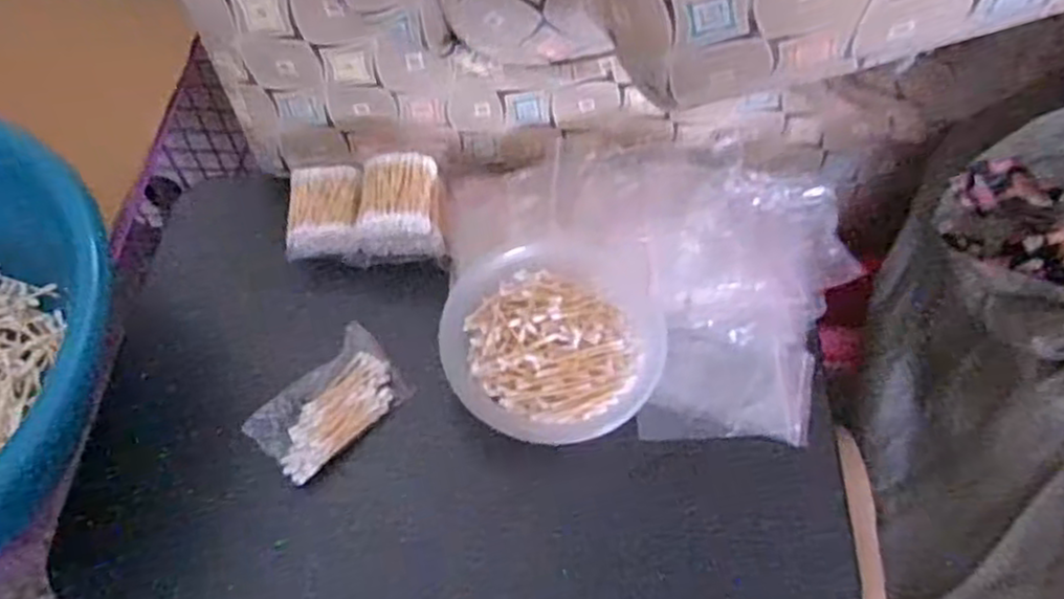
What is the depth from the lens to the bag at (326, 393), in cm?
58.0
